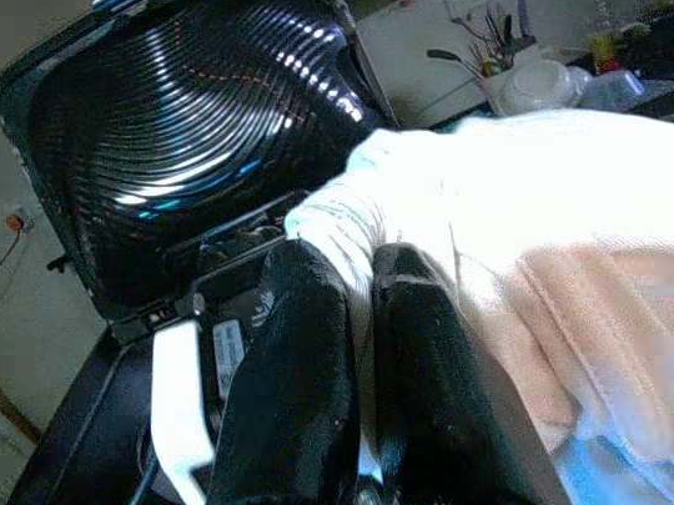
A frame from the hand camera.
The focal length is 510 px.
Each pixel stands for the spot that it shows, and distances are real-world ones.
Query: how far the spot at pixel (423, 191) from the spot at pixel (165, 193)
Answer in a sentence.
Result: The Euclidean distance from the spot at pixel (423, 191) to the spot at pixel (165, 193) measures 61.9 cm.
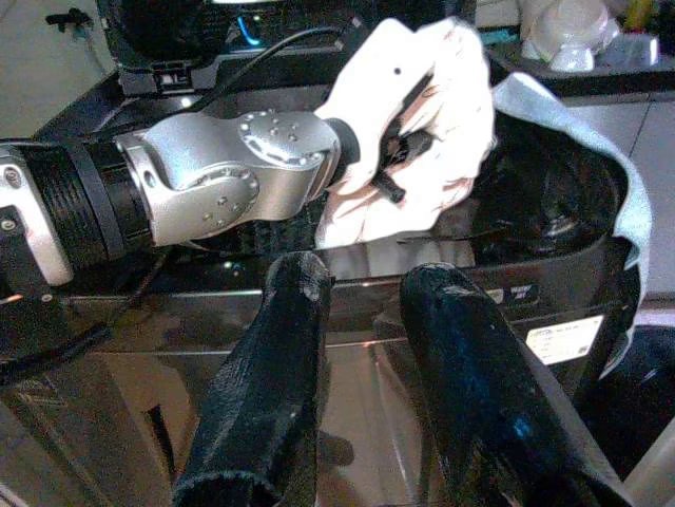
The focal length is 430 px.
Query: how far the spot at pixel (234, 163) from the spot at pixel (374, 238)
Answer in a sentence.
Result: The Euclidean distance from the spot at pixel (234, 163) to the spot at pixel (374, 238) measures 15.2 cm.
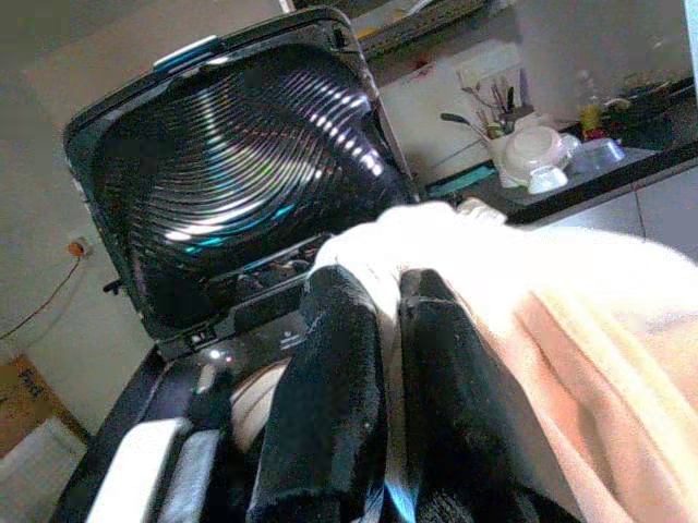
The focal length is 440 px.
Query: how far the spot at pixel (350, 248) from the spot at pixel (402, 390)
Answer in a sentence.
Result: The Euclidean distance from the spot at pixel (350, 248) to the spot at pixel (402, 390) measures 3.6 cm.
